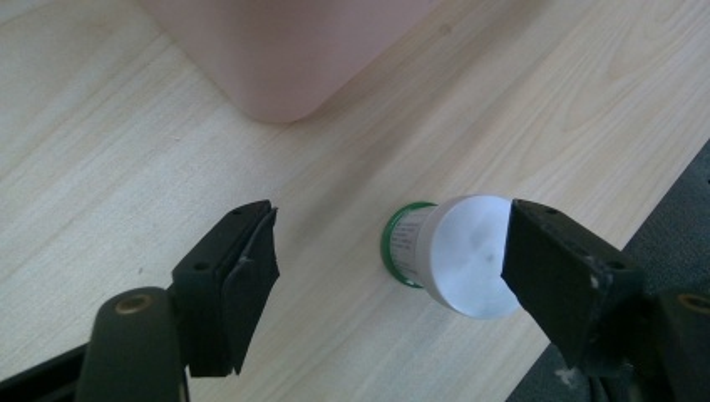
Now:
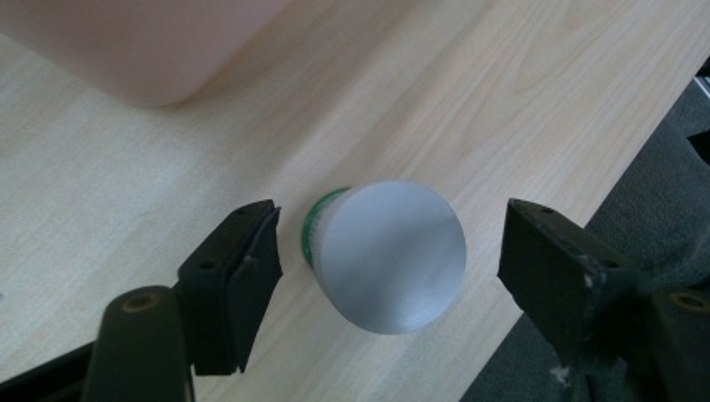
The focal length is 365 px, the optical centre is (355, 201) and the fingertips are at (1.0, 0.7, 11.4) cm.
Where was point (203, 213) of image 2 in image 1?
[293, 220]
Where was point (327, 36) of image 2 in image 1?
[412, 74]
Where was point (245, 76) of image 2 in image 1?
[345, 102]
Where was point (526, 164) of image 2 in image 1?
[571, 193]
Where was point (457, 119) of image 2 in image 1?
[514, 150]
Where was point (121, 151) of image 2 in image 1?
[239, 161]
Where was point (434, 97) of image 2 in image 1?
[496, 130]
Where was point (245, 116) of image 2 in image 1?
[342, 136]
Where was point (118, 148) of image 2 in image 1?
[237, 158]
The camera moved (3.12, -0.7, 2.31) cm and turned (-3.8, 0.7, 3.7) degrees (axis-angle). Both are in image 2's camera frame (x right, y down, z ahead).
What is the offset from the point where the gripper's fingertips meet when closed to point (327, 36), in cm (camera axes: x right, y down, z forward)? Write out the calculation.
Same point in image 1: (412, 74)
Lens distortion: small
With the camera's turn undone = (412, 74) rotated by (3.8, -0.7, -3.7) degrees = (400, 43)
Disparity in x = 400 − 327 = 73 px
Pixels from centre = 400 − 355 = 45 px
Depth = (focal length × move right − pixels from centre × move ahead) ÷ disparity = (365 × 3.12 − 45 × 2.31) ÷ 73 = (1138.8 − 103.95) ÷ 73 = 1034.85 ÷ 73 = 14.2 cm
Right of the camera = (x − centre x) × depth ÷ focal length = (327 − 355) × 14.2 ÷ 365 = -1.1 cm
Down from the camera = (y − centre y) × depth ÷ focal length = (36 − 201) × 14.2 ÷ 365 = -6.4 cm
Offset = (right, down, depth) − fingertips = (-1.1, -6.4, 14.2) − (1.0, 0.7, 11.4) = (-2.1, -7.1, 2.8) cm
Would the fingertips close on that exact spot? no
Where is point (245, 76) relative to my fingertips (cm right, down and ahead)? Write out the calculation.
Same point in image 1: (345, 102)
Lens distortion: small
With the camera's turn undone = (345, 102) rotated by (3.8, -0.7, -3.7) degrees = (333, 76)
Disparity in x = 333 − 245 = 88 px
Pixels from centre = 333 − 355 = -22 px
Depth = (focal length × move right − pixels from centre × move ahead) ÷ disparity = (365 × 3.12 − (-22) × 2.31) ÷ 88 = (1138.8 − (-50.82)) ÷ 88 = 1189.62 ÷ 88 = 13.5 cm
Right of the camera = (x − centre x) × depth ÷ focal length = (245 − 355) × 13.5 ÷ 365 = -4.1 cm
Down from the camera = (y − centre y) × depth ÷ focal length = (76 − 201) × 13.5 ÷ 365 = -4.6 cm
Offset = (right, down, depth) − fingertips = (-4.1, -4.6, 13.5) − (1.0, 0.7, 11.4) = (-5.1, -5.3, 2.1) cm
Would the fingertips close on that exact spot? no
